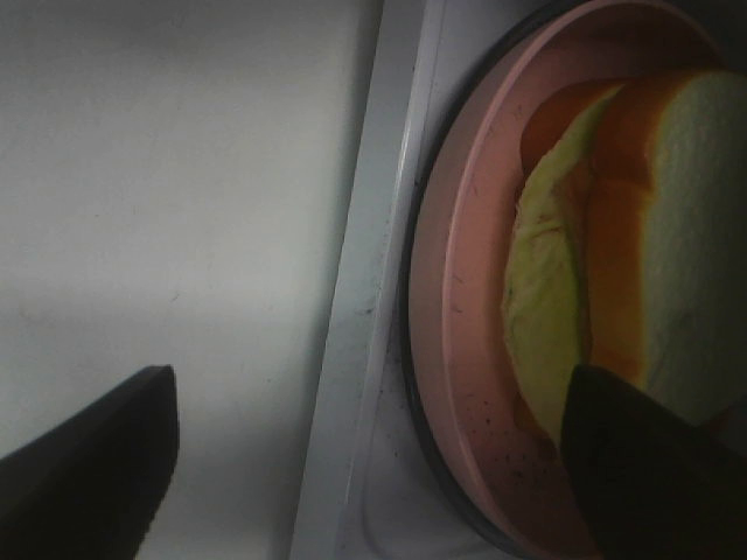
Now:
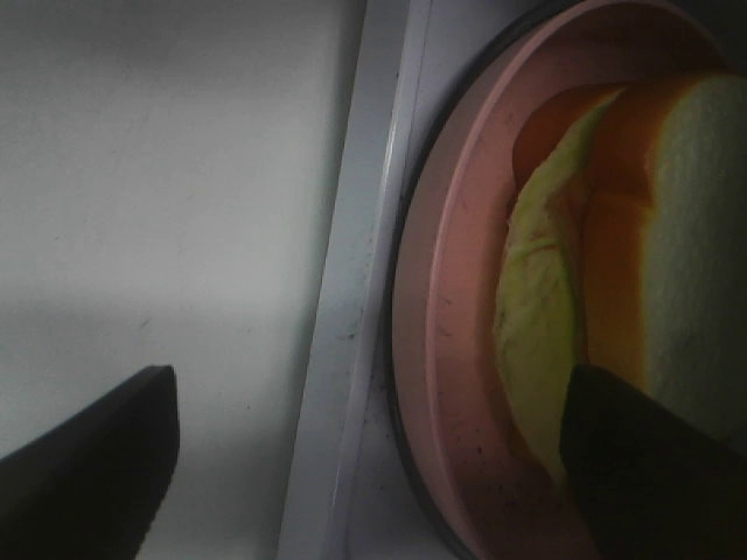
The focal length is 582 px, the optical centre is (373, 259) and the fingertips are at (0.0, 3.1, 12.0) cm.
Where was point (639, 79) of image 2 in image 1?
[639, 75]
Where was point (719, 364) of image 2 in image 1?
[714, 341]
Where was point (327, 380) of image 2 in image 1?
[345, 354]
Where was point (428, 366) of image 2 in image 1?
[444, 344]
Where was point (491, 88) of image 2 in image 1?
[503, 79]
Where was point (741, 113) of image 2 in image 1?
[736, 108]
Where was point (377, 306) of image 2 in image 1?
[394, 283]
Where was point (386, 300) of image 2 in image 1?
[402, 278]
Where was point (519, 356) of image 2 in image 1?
[526, 331]
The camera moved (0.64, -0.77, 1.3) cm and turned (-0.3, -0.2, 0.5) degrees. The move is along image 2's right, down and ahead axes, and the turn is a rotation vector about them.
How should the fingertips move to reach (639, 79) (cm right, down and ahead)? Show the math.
Same point in image 1: (639, 75)
Lens distortion: small
Without the rotation = (639, 75) rotated by (0.3, 0.2, -0.5) degrees = (640, 69)
Shift in y = 69 − 79 = -10 px
Pixels from centre = 69 − 259 = -190 px
Depth = (focal length × move down − pixels from centre × move ahead) / shift = (582 × (-0.77) − (-190) × 1.3) / (-10) = (-448.14 − (-247)) / (-10) = -201.14 / (-10) = 20.1 cm
Right of the camera = (x − centre x) × depth / focal length = (639 − 373) × 20.1 / 582 = 9.2 cm
Down from the camera = (y − centre y) × depth / focal length = (79 − 259) × 20.1 / 582 = -6.2 cm
From the fingertips = (right, down, depth) − fingertips = (9.2, -6.2, 20.1) − (0.0, 3.1, 12.0) = (9.2, -9.3, 8.1) cm
If I closed now, would that point be between the fingertips? no
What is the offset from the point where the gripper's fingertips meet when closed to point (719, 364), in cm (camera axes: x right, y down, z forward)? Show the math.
Same point in image 1: (714, 341)
Lens distortion: small
Without the rotation = (714, 341) rotated by (0.3, 0.2, -0.5) degrees = (717, 335)
Shift in y = 335 − 364 = -29 px
Pixels from centre = 335 − 259 = 76 px
Depth = (focal length × move down − pixels from centre × move ahead) / shift = (582 × (-0.77) − 76 × 1.3) / (-29) = (-448.14 − 98.8) / (-29) = -546.94 / (-29) = 18.9 cm
Right of the camera = (x − centre x) × depth / focal length = (719 − 373) × 18.9 / 582 = 11.2 cm
Down from the camera = (y − centre y) × depth / focal length = (364 − 259) × 18.9 / 582 = 3.4 cm
From the fingertips = (right, down, depth) − fingertips = (11.2, 3.4, 18.9) − (0.0, 3.1, 12.0) = (11.2, 0.3, 6.9) cm
If I closed now, would that point be between the fingertips? no
